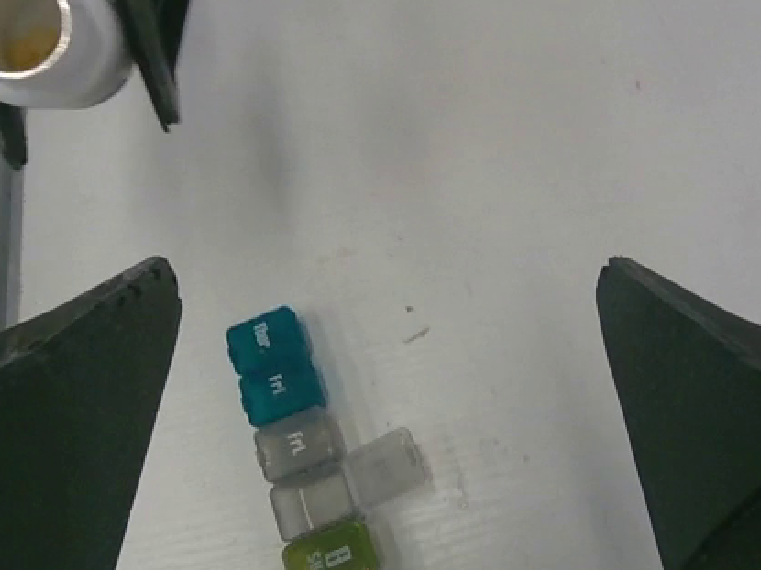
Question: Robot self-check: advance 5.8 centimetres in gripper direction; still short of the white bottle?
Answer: Yes

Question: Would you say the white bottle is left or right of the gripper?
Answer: Left

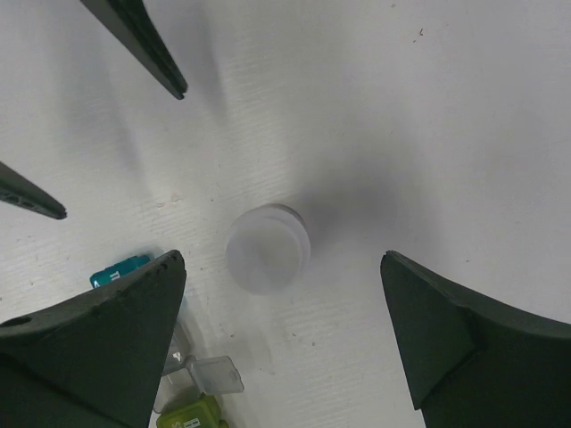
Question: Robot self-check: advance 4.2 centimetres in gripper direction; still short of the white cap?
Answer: No

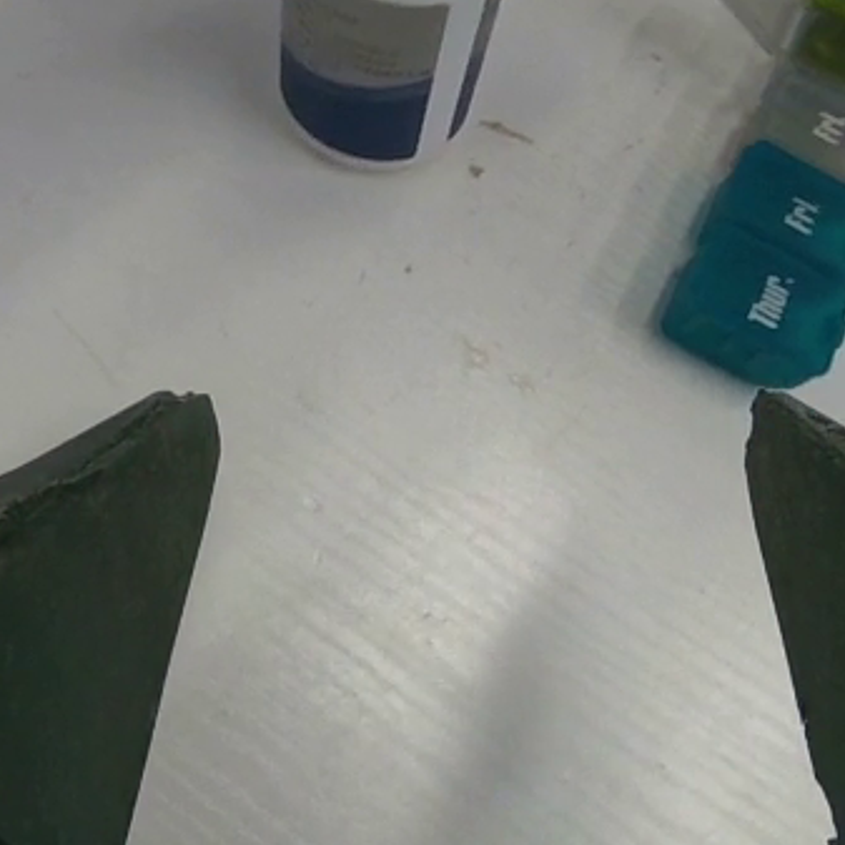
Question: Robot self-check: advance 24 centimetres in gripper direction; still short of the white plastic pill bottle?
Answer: No

